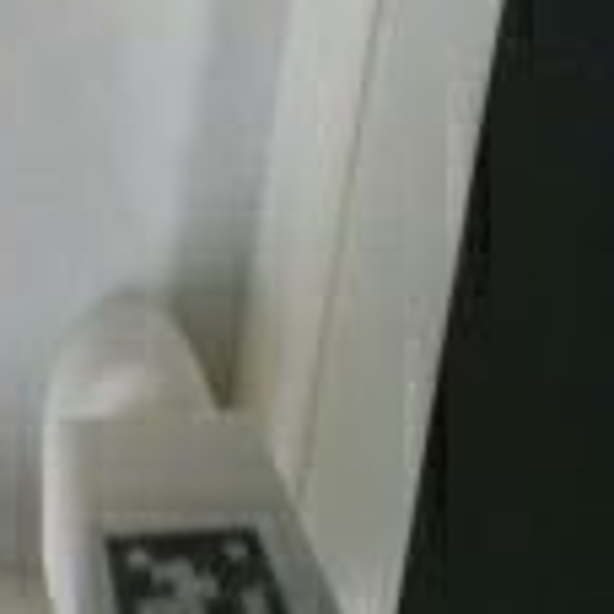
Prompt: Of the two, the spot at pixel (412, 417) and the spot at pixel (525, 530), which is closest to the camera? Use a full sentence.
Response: Of the spot at pixel (412, 417) and the spot at pixel (525, 530), nearest the camera position is the spot at pixel (412, 417).

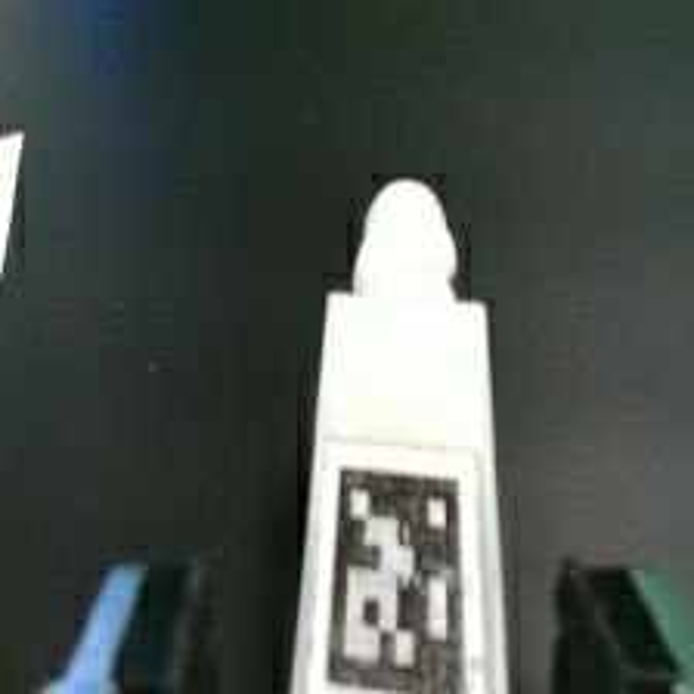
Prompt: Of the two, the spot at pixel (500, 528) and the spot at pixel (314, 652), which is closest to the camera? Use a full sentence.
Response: Of the spot at pixel (500, 528) and the spot at pixel (314, 652), nearest the camera position is the spot at pixel (314, 652).

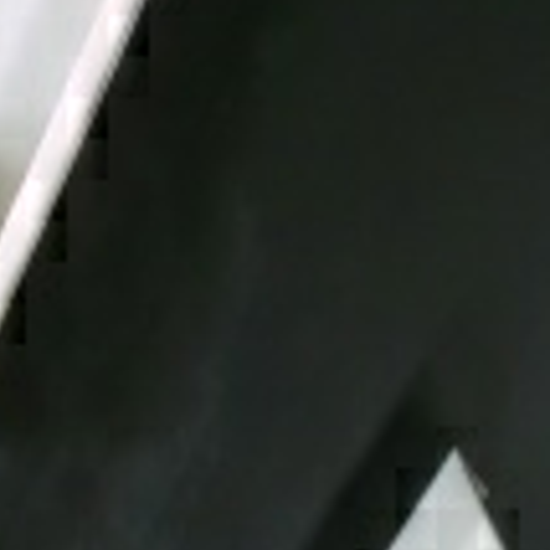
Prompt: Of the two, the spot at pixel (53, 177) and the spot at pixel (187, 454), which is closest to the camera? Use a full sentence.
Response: Of the spot at pixel (53, 177) and the spot at pixel (187, 454), nearest the camera position is the spot at pixel (53, 177).

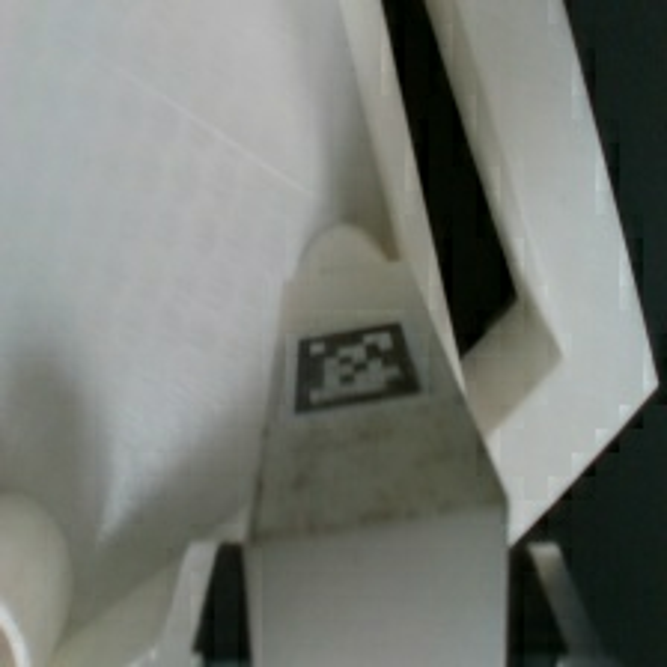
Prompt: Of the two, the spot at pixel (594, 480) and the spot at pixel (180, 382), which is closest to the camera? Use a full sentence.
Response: Of the spot at pixel (594, 480) and the spot at pixel (180, 382), nearest the camera position is the spot at pixel (180, 382).

